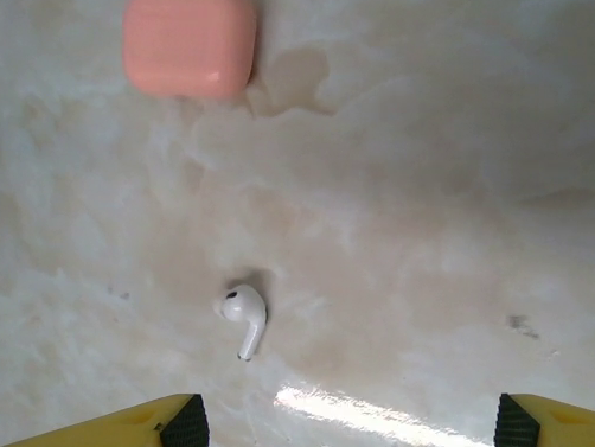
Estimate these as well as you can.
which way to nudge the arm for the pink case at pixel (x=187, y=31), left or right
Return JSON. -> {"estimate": "left"}
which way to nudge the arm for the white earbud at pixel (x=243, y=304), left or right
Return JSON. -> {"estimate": "left"}
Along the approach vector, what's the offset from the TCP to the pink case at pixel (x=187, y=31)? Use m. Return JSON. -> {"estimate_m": 0.127}
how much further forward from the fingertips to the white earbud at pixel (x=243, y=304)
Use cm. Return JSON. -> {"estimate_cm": 8.9}
